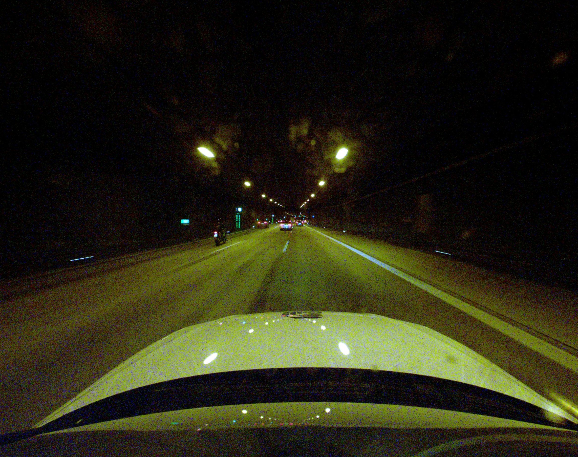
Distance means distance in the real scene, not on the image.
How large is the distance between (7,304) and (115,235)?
8775 mm

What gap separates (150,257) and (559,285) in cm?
1358

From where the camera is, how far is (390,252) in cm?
1129

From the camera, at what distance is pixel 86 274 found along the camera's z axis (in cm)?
780

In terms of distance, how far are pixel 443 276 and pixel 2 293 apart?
415 inches

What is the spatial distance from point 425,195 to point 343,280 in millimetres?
9082

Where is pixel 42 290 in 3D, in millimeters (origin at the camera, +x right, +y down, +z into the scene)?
(-5779, 1417, 6077)

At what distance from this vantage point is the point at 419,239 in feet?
43.2

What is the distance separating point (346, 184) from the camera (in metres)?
23.1

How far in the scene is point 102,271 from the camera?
26.8 ft

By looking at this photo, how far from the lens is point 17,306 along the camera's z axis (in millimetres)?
4984

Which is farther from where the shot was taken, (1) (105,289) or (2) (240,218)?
(2) (240,218)

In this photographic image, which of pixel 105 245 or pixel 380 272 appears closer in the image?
pixel 380 272

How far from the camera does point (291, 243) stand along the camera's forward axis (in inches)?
650

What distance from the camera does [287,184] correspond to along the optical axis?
77.6 ft

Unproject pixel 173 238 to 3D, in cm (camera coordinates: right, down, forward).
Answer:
(-877, 70, 1910)

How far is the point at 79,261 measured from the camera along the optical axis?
984cm

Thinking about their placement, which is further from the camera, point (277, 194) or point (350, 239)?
point (277, 194)

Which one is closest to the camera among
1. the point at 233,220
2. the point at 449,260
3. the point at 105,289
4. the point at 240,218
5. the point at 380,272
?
the point at 105,289

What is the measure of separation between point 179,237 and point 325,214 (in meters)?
40.5

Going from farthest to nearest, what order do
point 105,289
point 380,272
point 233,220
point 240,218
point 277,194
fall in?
point 240,218 → point 233,220 → point 277,194 → point 380,272 → point 105,289

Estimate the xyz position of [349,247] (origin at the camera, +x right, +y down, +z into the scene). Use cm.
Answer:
(342, 103, 1378)

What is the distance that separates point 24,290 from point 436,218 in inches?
571
